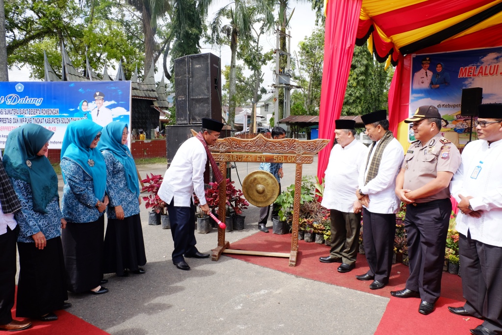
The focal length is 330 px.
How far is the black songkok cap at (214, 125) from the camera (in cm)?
380.0
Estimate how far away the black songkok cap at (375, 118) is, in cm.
327.0
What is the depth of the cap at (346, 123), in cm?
376.0
